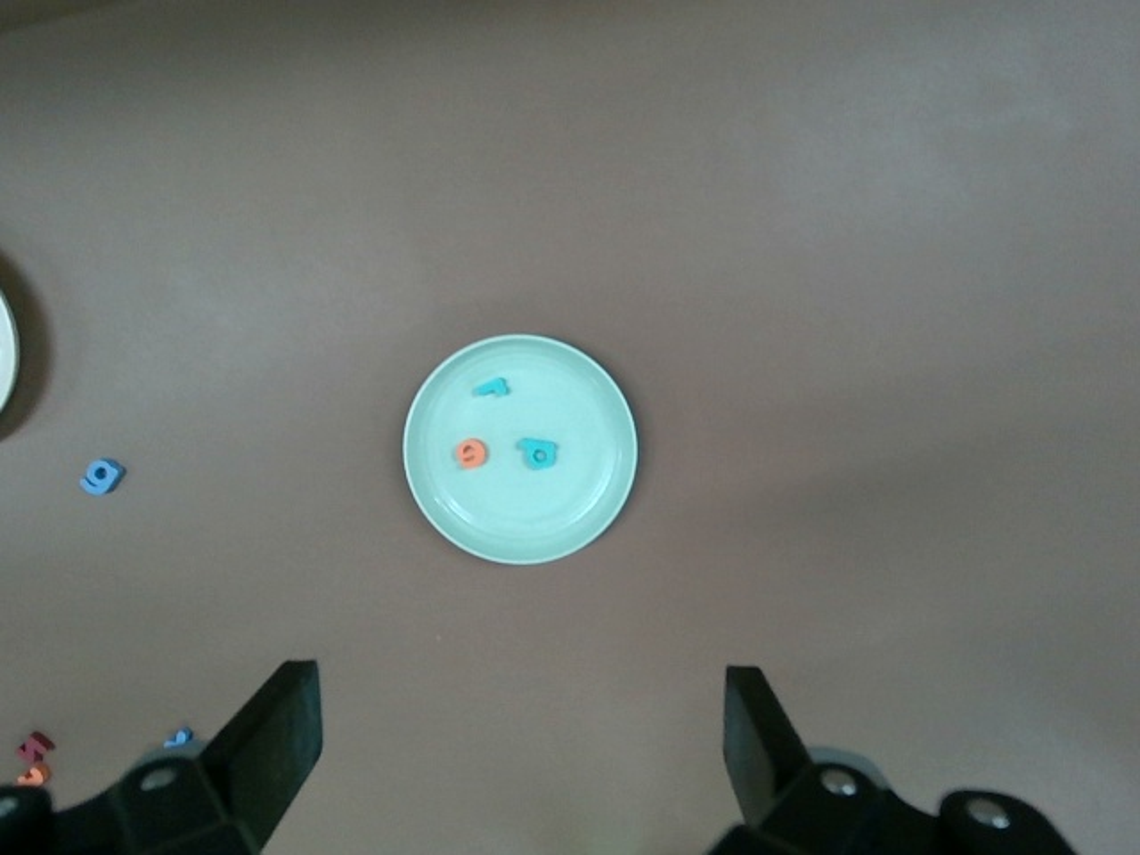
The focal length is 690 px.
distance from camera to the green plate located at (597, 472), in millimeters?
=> Maybe 613 millimeters.
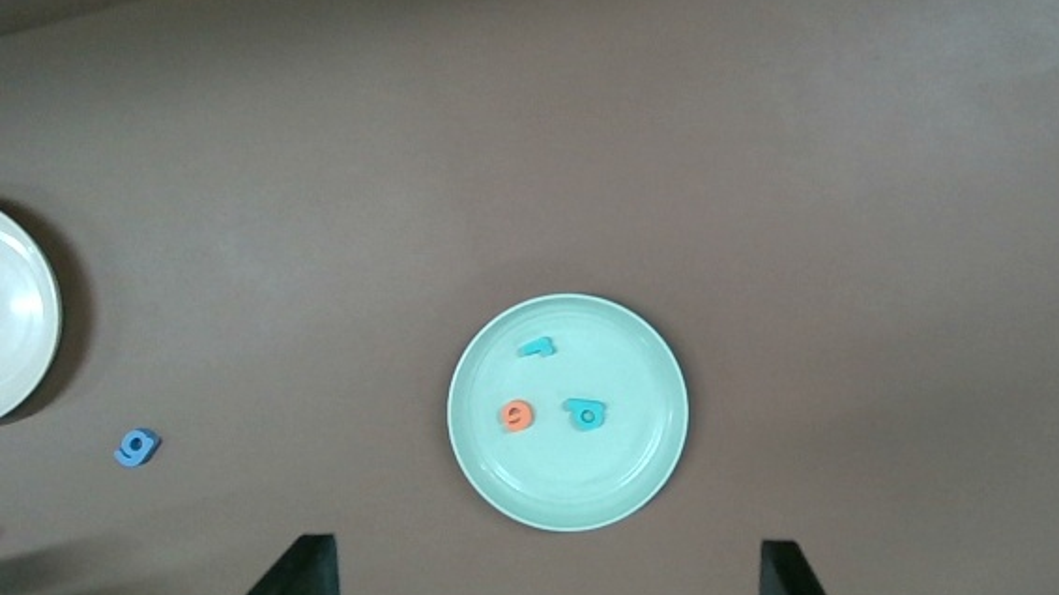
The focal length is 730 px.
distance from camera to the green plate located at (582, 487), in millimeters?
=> Maybe 622 millimeters.
